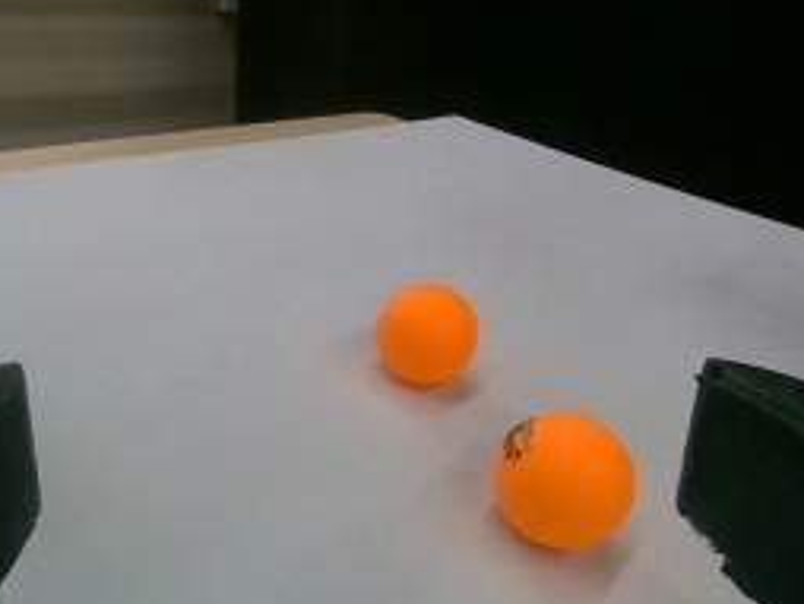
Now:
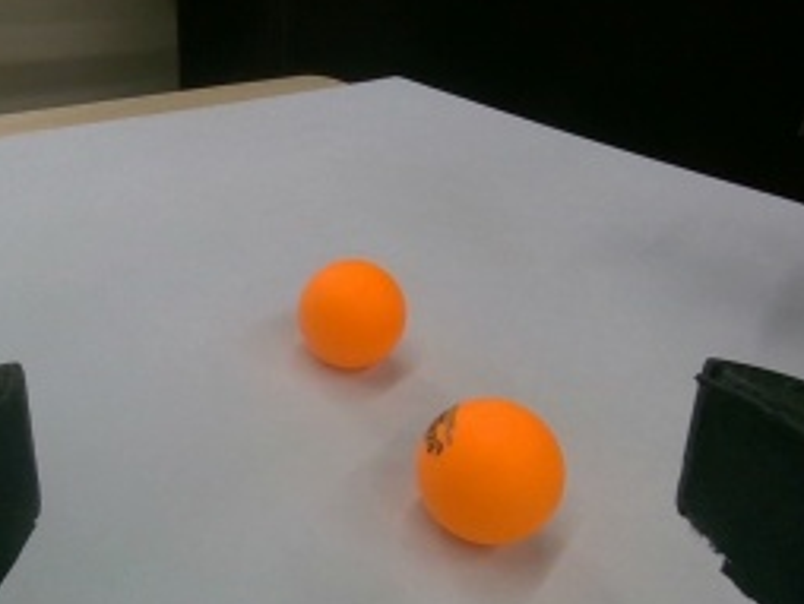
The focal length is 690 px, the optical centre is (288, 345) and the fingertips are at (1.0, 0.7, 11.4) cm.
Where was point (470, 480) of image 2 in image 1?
[546, 486]
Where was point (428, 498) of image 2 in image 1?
[504, 502]
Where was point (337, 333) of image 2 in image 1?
[413, 351]
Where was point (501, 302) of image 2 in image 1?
[566, 329]
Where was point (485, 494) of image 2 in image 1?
[562, 498]
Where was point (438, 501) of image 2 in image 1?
[513, 505]
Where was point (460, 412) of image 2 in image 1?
[537, 422]
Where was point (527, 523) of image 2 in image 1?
[599, 529]
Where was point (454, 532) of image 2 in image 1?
[528, 536]
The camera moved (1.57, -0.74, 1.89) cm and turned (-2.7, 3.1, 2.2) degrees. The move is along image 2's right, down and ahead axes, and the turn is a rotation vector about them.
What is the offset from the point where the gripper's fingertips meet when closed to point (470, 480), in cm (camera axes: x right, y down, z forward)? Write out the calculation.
In image 1: (546, 486)
Lens distortion: small
With the camera's turn undone = (546, 486) rotated by (2.7, -3.1, -2.2) degrees = (507, 441)
Parallax in y = 441 - 480 = -39 px
Pixels from centre = 441 - 345 = 96 px
Depth = (focal length * move down - pixels from centre * move ahead) / parallax = (690 * (-0.74) - 96 * 1.89) / (-39) = (-510.6 - 181.44) / (-39) = -692.04 / (-39) = 17.7 cm
Right of the camera = (x - centre x) * depth / focal length = (470 - 288) * 17.7 / 690 = 4.7 cm
Down from the camera = (y - centre y) * depth / focal length = (480 - 345) * 17.7 / 690 = 3.5 cm
Offset = (right, down, depth) - fingertips = (4.7, 3.5, 17.7) - (1.0, 0.7, 11.4) = (3.7, 2.8, 6.3) cm
Would the fingertips close on that exact spot? no
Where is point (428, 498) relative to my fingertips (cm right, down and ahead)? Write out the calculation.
In image 1: (504, 502)
Lens distortion: small
With the camera's turn undone = (504, 502) rotated by (2.7, -3.1, -2.2) degrees = (467, 459)
Parallax in x = 467 - 428 = 39 px
Pixels from centre = 467 - 288 = 179 px
Depth = (focal length * move right - pixels from centre * move ahead) / parallax = (690 * 1.57 - 179 * 1.89) / 39 = (1083.3 - 338.31) / 39 = 744.99 / 39 = 19.1 cm
Right of the camera = (x - centre x) * depth / focal length = (428 - 288) * 19.1 / 690 = 3.9 cm
Down from the camera = (y - centre y) * depth / focal length = (498 - 345) * 19.1 / 690 = 4.2 cm
Offset = (right, down, depth) - fingertips = (3.9, 4.2, 19.1) - (1.0, 0.7, 11.4) = (2.9, 3.5, 7.7) cm
Would the fingertips close on that exact spot? no
